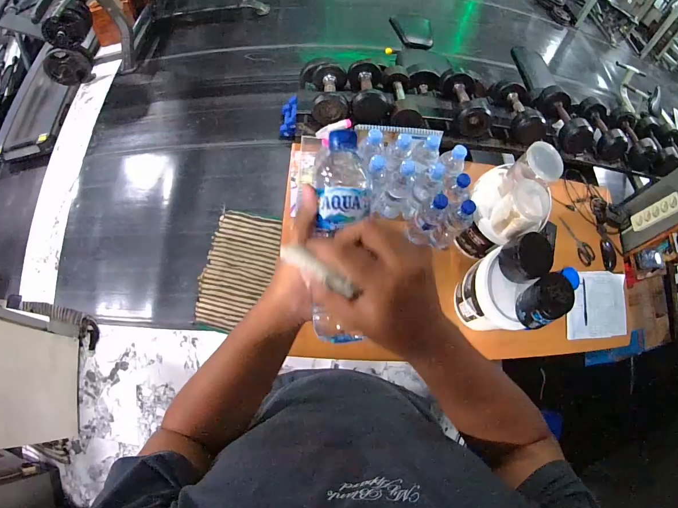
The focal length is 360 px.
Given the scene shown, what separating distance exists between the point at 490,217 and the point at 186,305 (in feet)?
4.851

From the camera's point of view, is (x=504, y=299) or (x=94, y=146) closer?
(x=504, y=299)

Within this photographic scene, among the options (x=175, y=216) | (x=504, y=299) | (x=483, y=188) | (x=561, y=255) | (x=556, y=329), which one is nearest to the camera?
(x=504, y=299)

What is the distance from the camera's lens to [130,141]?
1.963 m

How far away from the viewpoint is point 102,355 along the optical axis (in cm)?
152.0

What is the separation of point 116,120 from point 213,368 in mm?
2467

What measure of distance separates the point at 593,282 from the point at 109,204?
245.8 centimetres

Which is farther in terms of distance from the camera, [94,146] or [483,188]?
[94,146]

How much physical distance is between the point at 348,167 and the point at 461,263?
69.0 cm

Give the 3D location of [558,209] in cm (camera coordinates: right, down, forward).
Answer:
(75.6, -14.9, 104.9)

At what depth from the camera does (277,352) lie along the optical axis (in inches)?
15.48

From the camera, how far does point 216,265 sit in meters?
1.737

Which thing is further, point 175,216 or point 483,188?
point 175,216

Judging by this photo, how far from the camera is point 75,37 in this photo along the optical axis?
1.645m

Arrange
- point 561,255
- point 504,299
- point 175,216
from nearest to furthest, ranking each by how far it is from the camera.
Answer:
point 504,299
point 561,255
point 175,216

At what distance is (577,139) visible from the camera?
103.1cm

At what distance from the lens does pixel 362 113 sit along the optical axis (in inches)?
37.19

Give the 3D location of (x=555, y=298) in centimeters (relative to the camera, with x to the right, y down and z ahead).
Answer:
(43.1, 9.0, 60.7)

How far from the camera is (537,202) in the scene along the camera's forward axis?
2.504ft

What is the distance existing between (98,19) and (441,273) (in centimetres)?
304.8

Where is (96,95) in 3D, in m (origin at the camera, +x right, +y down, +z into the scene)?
(-1.899, -1.239, 2.097)

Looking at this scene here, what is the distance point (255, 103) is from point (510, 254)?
1965mm

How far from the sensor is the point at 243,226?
1.816 m
